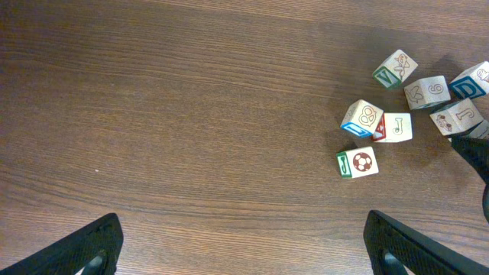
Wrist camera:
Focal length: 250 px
Compared with the jaws, is the soccer-ball block near (357, 161) on the left or the right?
Options: left | right
right
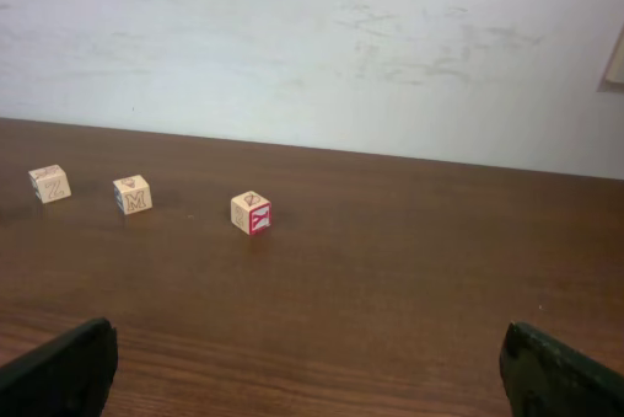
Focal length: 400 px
Compared with the jaws, is the bird block near (252, 207) on the left or the right?
Options: left | right
left
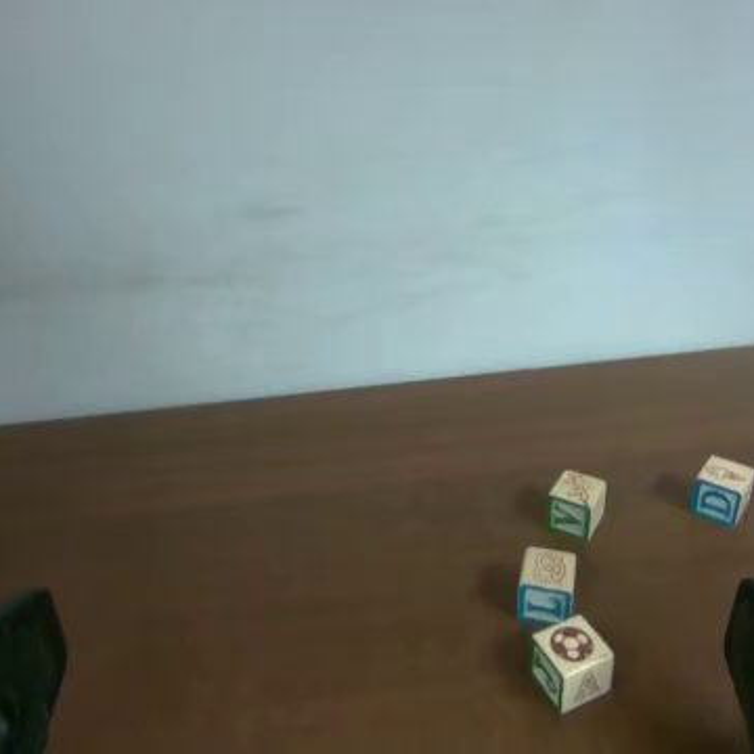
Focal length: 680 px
Compared with the jaws, is the bird block near (572, 652) on the left or the right?
Options: right | left
right
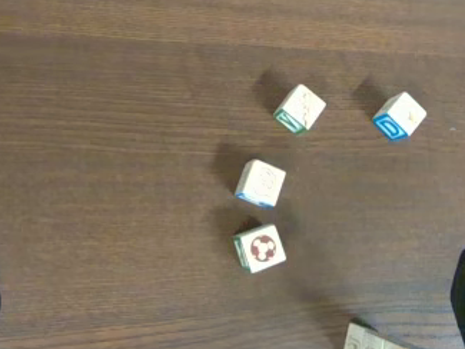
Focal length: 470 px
Compared with the jaws, is the blue-marked block near (391, 129) on the left or the right?
Options: left | right
right
